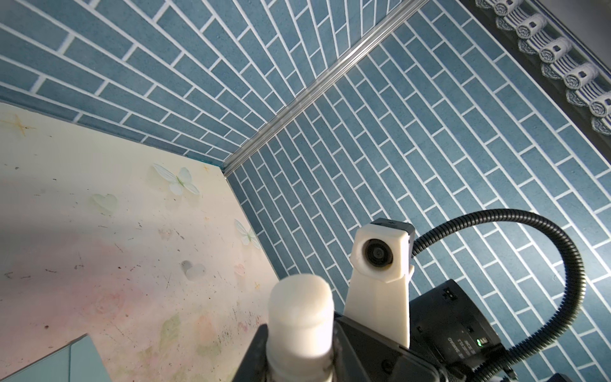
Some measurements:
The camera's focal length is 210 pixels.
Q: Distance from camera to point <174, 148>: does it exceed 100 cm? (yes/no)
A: No
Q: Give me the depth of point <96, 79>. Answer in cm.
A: 36.4 cm
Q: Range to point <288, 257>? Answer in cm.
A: 73.6 cm
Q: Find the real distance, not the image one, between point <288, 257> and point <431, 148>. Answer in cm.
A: 53.3 cm
